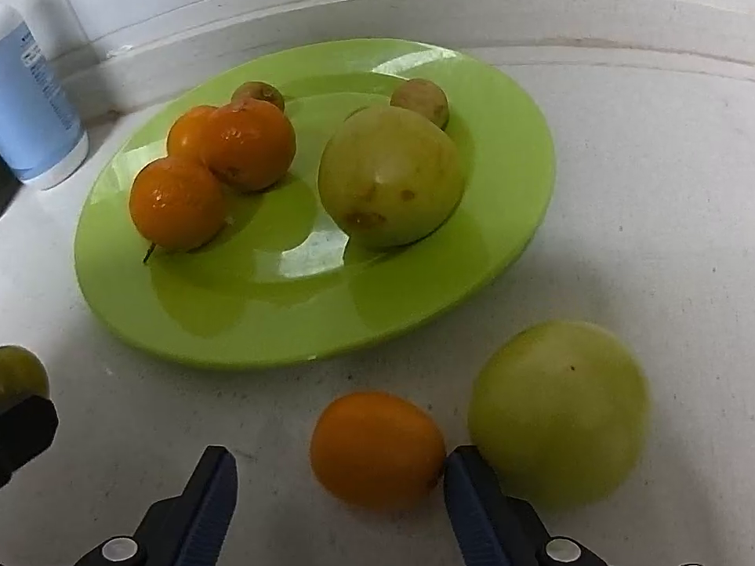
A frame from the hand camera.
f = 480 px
**How wide must the gripper open to fit around the orange fruit located at [379, 453] in centimeters? No need to be exact. Write numbers in words.**
Three centimetres

**What's the camera depth reading for the green fruit located at [561, 400] in centimeters? No need to be exact. Write numbers in words.**
Ten centimetres

**Camera-to-green plate range in centimeters? No need to be exact. Write numbers in words.**
Eighteen centimetres

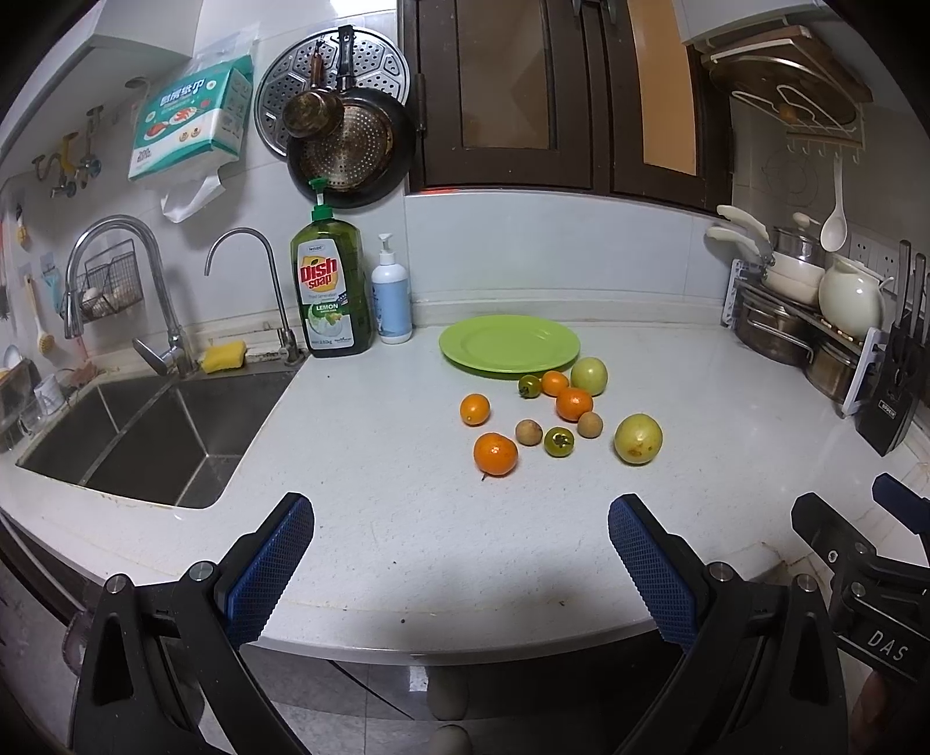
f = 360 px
**How wide must the gripper open to fit around the orange located at [495, 452] in centimeters? No need to be exact. Write numbers in words.**
Four centimetres

**What's the camera depth reading for the orange located at [495, 452] in centimeters? No need to be exact. Write numbers in words.**
Thirty-one centimetres

**Camera-to-large yellow-green fruit located at [637, 439] range in centimeters? No need to be exact. Write numbers in words.**
Thirty-one centimetres

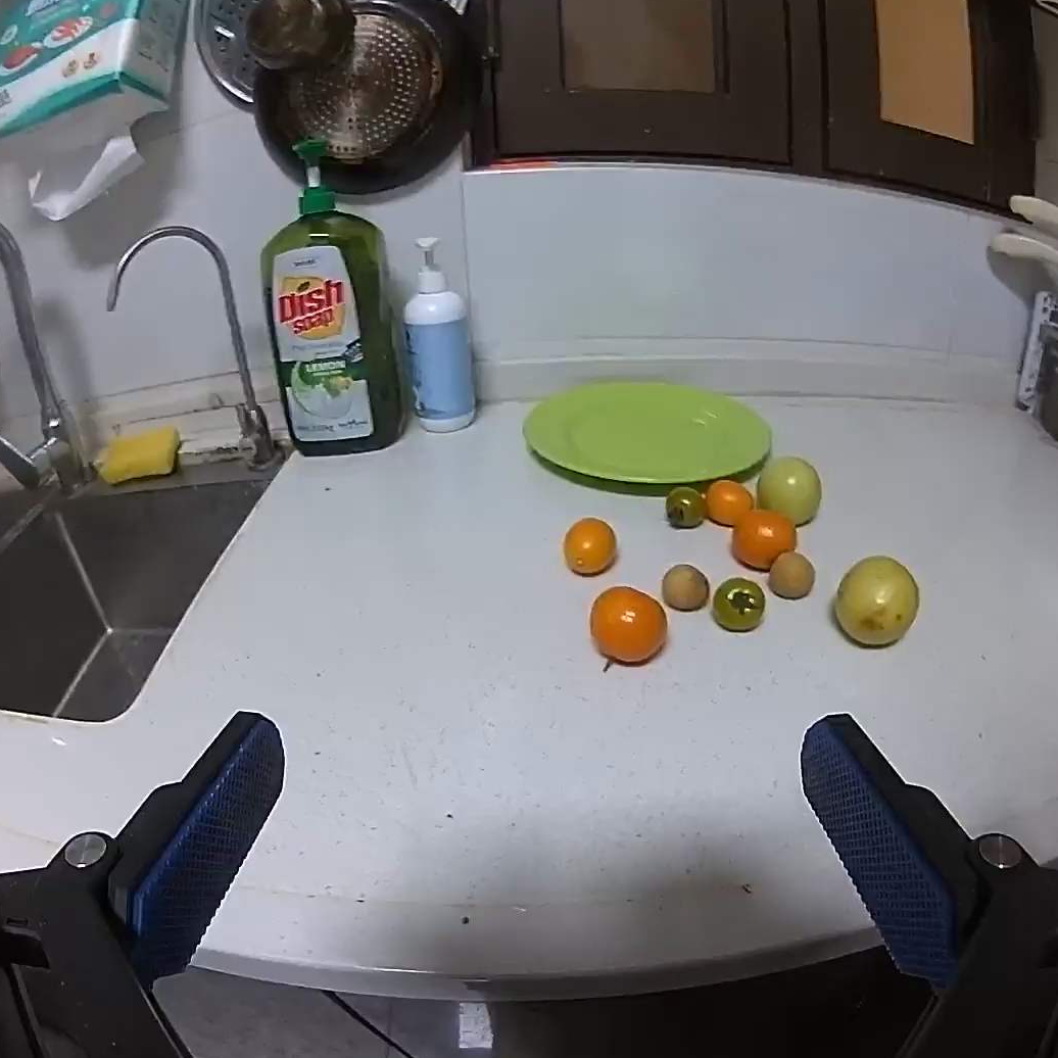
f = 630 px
**What's the camera depth reading for the large yellow-green fruit located at [875, 604] in centimeters? No need to be exact. Write numbers in words.**
Thirty-one centimetres

**Camera-to-green plate range in centimeters? No need to be exact. Write numbers in words.**
Fifty-seven centimetres

